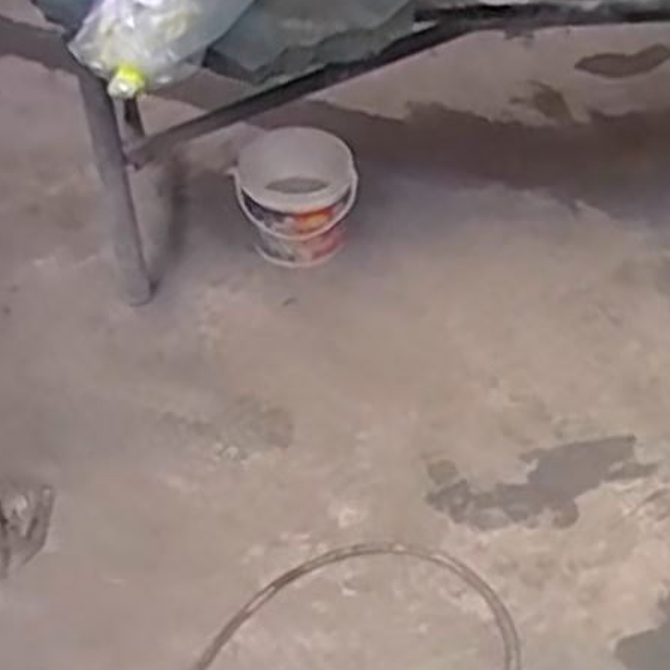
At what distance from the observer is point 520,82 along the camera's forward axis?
202.6 cm

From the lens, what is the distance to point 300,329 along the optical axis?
1799 mm

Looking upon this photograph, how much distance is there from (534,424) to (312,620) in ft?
1.460

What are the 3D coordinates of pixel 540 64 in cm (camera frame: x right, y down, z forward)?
(38.3, -50.3, 204.9)

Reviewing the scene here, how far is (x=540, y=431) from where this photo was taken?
1648 millimetres

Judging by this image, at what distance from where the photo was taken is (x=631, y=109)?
198.0cm

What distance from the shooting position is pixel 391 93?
6.425 ft

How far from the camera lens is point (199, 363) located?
5.787ft

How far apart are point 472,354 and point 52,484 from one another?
2.155ft

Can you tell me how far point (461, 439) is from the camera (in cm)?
164.8

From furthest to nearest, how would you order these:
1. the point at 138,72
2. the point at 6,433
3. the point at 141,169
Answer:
the point at 141,169 > the point at 6,433 > the point at 138,72

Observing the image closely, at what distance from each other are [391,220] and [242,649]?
766 millimetres

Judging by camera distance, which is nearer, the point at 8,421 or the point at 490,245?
the point at 8,421

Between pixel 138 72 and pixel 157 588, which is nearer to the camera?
pixel 138 72

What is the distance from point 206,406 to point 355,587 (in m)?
0.357

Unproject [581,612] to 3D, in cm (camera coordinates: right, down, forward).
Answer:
(33.3, 37.5, 147.8)

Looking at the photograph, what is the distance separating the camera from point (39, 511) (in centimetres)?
157.6

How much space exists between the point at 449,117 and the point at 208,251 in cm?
50.5

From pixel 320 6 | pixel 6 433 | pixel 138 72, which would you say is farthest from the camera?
pixel 6 433

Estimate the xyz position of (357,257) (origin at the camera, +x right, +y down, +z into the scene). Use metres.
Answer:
(0.038, -0.128, 1.838)

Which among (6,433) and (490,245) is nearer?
(6,433)

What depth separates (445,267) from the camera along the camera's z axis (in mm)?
1831

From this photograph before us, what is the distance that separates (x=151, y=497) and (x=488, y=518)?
47.9 cm
